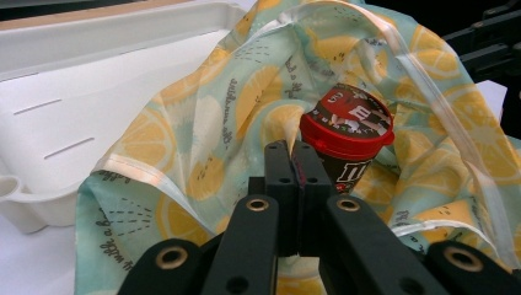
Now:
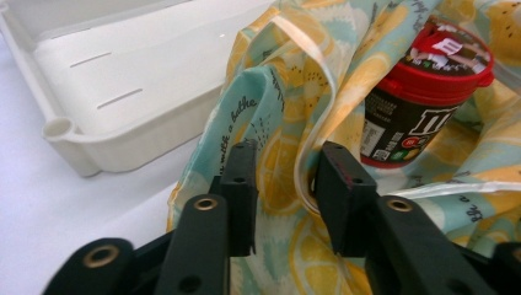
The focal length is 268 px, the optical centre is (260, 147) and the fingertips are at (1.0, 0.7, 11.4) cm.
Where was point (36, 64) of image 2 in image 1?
out of view
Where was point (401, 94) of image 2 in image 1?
[326, 150]
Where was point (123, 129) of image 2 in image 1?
[75, 186]
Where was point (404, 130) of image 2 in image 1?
[333, 178]
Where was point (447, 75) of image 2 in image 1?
[359, 137]
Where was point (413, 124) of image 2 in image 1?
[339, 174]
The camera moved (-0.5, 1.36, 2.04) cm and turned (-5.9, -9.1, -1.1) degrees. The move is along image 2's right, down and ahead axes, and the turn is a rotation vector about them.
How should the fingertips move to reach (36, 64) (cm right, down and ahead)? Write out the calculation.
Match in image 1: out of view, so can't triangulate
Depth ≈ 21.9 cm
Right of the camera ≈ -18.6 cm
Down from the camera ≈ -6.9 cm
From the fingertips = (right, down, depth) - fingertips = (-18.6, -6.9, 21.9) - (1.0, 0.7, 11.4) = (-19.6, -7.6, 10.5) cm
Is that point where the fingertips would close? no
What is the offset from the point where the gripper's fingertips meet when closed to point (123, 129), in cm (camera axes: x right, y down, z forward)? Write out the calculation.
Match in image 1: (75, 186)
Lens distortion: small
With the camera's turn undone = (75, 186) rotated by (5.9, 9.1, 1.1) degrees = (133, 153)
Disparity in y = 153 - 129 = 24 px
Pixels from centre = 153 - 147 = 6 px
Depth = (focal length · move down - pixels from centre · move ahead) / disparity = (268 · 1.36 - 6 · 2.04) / 24 = (364.48 - 12.24) / 24 = 352.24 / 24 = 14.7 cm
Right of the camera = (x - centre x) · depth / focal length = (123 - 260) · 14.7 / 268 = -7.5 cm
Down from the camera = (y - centre y) · depth / focal length = (129 - 147) · 14.7 / 268 = -1.0 cm
From the fingertips = (right, down, depth) - fingertips = (-7.5, -1.0, 14.7) - (1.0, 0.7, 11.4) = (-8.5, -1.7, 3.3) cm
Is that point where the fingertips would close? no
